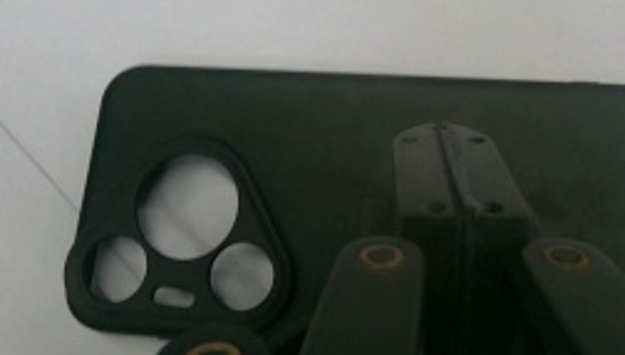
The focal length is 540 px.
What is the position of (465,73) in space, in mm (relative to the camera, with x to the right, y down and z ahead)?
(47, -32, 160)

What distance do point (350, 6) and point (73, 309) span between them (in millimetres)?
120

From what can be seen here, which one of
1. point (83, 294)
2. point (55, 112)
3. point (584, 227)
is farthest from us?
point (55, 112)

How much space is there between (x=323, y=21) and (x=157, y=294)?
9.5 cm

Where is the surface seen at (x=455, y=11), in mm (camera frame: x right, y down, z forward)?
(45, -53, 164)

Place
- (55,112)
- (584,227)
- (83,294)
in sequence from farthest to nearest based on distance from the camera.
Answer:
(55,112) > (83,294) > (584,227)

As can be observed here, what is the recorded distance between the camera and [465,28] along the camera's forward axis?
6.38 inches

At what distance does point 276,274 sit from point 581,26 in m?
0.12

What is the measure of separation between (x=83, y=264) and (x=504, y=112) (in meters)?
0.13

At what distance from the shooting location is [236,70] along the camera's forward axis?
0.539 feet

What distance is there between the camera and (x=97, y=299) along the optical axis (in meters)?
0.16

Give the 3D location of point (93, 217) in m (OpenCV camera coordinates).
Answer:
(-0.062, 0.011, 0.166)

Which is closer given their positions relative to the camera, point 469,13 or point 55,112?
point 469,13

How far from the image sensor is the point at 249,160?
0.519ft

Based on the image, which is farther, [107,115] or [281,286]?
[107,115]

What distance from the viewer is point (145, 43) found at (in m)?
0.18

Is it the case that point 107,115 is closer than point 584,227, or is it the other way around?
point 584,227

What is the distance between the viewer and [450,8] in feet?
0.54

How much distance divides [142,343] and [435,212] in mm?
119

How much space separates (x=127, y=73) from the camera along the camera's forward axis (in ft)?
0.56

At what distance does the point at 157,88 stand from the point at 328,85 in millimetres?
52

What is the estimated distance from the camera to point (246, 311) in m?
0.15

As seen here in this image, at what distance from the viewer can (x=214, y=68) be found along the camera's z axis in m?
0.17
